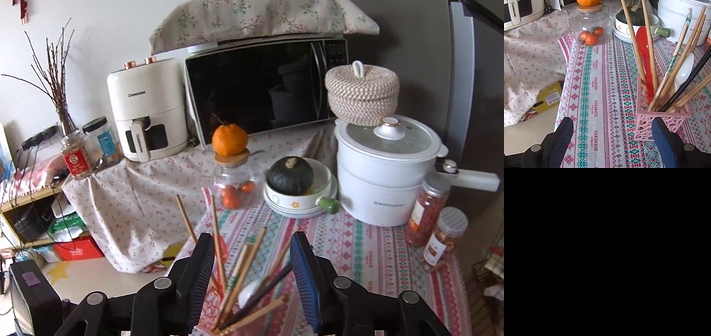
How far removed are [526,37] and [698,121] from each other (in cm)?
62.3

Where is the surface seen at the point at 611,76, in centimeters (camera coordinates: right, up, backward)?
(1.0, 2.1, -36.8)

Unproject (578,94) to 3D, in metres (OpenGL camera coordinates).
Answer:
(-0.069, -0.025, -0.329)

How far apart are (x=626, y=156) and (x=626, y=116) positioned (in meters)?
0.085

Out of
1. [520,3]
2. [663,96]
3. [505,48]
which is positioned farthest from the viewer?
[505,48]

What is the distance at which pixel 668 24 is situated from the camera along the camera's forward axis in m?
0.442

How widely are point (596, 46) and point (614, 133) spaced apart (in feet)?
1.000

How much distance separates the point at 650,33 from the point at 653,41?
1.019 ft

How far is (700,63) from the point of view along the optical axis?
170 millimetres

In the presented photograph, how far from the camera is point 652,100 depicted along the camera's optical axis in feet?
0.702

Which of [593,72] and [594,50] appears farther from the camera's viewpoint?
[594,50]

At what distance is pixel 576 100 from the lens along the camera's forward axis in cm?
31.9

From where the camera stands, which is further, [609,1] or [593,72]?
[609,1]

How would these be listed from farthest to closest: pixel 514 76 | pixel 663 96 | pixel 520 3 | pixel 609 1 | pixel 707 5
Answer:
pixel 609 1 > pixel 514 76 > pixel 520 3 > pixel 707 5 > pixel 663 96

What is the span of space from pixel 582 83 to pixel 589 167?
0.672 feet

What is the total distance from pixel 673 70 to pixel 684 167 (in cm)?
16.0

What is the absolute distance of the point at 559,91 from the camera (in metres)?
0.649

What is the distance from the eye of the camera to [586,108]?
0.304 m

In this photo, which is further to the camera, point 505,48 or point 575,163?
point 505,48

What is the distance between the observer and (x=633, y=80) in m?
0.355

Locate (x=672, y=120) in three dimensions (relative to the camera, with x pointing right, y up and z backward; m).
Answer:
(0.093, -0.052, -0.184)

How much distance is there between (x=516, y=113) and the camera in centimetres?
51.3

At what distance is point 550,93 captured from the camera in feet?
2.052
